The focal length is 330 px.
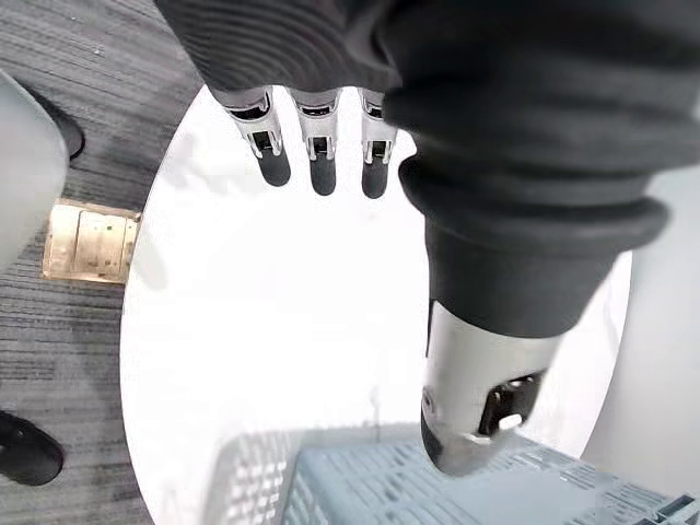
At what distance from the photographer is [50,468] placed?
589 millimetres

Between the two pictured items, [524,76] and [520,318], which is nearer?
[524,76]

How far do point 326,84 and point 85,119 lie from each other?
791mm

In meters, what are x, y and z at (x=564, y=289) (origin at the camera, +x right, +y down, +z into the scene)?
(0.037, 0.003, 0.059)

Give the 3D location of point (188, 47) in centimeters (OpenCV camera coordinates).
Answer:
(-4.2, -5.5, 8.1)

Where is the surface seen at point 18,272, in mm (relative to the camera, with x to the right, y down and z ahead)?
(-617, 0, 593)

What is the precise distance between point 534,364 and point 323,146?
0.460 ft

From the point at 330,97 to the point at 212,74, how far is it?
0.048m

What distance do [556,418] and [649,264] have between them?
293mm

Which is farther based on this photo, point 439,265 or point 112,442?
point 112,442

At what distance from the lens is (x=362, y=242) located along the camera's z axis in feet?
1.120

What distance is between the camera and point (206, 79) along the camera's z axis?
0.308 ft

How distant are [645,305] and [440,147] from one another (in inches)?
25.92

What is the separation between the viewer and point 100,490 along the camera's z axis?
2.181ft

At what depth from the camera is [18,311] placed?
594 millimetres

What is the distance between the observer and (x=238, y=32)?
70 millimetres

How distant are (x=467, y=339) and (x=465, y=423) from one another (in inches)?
1.01

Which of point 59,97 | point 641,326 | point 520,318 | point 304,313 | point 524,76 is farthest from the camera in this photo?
point 59,97

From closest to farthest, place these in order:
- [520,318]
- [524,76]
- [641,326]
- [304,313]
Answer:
1. [524,76]
2. [520,318]
3. [304,313]
4. [641,326]

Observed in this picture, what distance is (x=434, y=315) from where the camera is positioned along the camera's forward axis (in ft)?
0.247

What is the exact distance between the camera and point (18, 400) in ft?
1.949

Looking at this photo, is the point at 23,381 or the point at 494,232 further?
the point at 23,381

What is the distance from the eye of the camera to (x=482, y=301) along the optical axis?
0.063 meters
